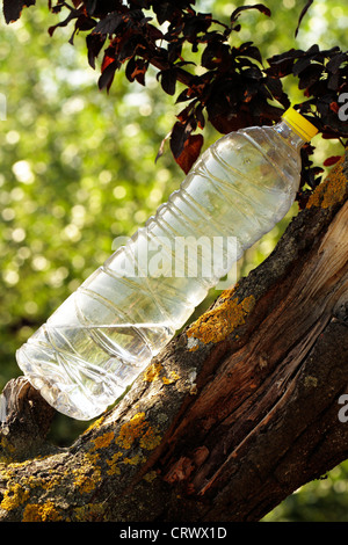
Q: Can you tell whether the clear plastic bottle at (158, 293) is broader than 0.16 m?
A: No
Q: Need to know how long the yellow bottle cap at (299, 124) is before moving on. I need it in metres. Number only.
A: 0.029
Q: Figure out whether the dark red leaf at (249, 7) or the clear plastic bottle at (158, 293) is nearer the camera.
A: dark red leaf
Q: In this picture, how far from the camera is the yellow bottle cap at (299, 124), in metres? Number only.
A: 0.729
